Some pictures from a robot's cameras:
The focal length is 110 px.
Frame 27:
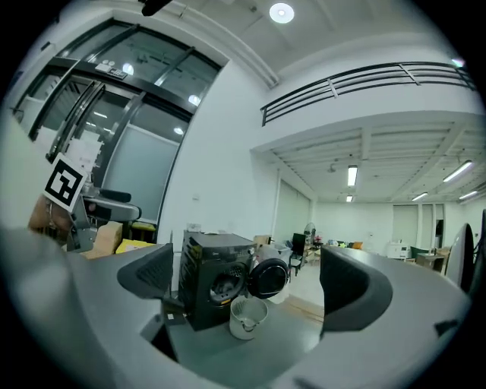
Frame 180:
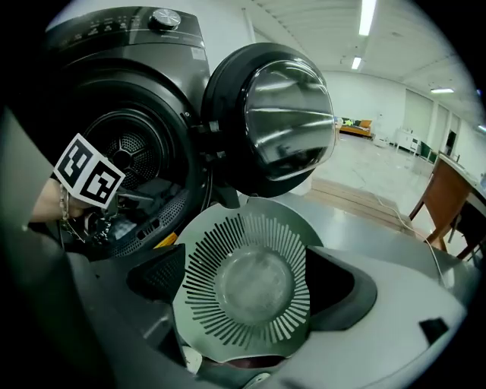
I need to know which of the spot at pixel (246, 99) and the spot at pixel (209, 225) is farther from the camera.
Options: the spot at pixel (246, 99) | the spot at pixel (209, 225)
the spot at pixel (209, 225)

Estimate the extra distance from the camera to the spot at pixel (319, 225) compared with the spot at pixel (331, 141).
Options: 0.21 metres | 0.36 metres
0.21 metres

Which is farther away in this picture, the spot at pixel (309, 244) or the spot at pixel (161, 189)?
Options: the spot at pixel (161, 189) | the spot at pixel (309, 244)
the spot at pixel (161, 189)

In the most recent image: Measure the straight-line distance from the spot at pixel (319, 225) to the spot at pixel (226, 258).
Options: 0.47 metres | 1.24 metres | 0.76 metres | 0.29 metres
0.47 metres

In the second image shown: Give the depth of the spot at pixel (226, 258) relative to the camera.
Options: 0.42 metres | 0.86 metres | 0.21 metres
0.42 metres

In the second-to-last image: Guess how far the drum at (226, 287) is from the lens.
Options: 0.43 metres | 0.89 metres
0.89 metres

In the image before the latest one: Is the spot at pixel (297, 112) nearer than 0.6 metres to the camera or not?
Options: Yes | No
No

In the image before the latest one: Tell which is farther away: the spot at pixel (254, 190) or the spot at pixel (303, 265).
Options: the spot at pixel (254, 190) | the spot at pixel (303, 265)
the spot at pixel (303, 265)

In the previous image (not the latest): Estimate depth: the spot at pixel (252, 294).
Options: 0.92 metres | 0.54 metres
0.92 metres

